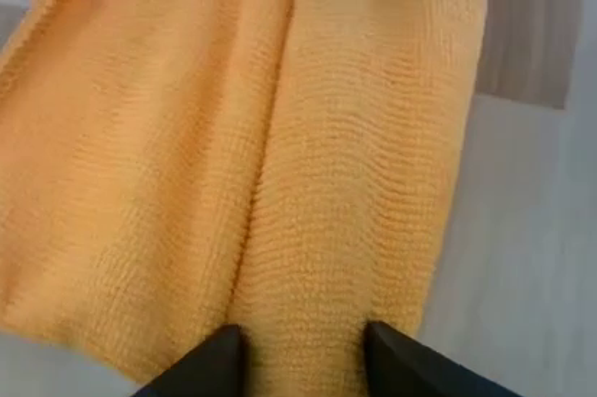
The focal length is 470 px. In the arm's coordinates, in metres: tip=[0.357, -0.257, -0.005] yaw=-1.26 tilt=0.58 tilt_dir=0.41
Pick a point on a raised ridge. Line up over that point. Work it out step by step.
Raised ridge: at (308, 325)
Spot straight below the gripper: (298, 346)
Offset right in the image ≈ 0.002 m
Offset up in the image ≈ 0.004 m
Image right, in the arm's axes = (cos(yaw), sin(yaw)) = (cos(-1.26), sin(-1.26)) = (0.306, -0.952)
Image up, in the arm's axes = (-sin(yaw), cos(yaw)) = (0.952, 0.306)
Move = offset right · image right + offset up · image up = 0.002 · (0.306, -0.952) + 0.004 · (0.952, 0.306) = (0.004, -0.001) m
Goal = tip + move = (0.357, -0.257) + (0.004, -0.001) = (0.361, -0.258) m
Distance to move = √(0.004² + (-0.001)²) = 0.004 m
Lined up before the move (within 0.02 m)? 0.004 < 0.02, so yes
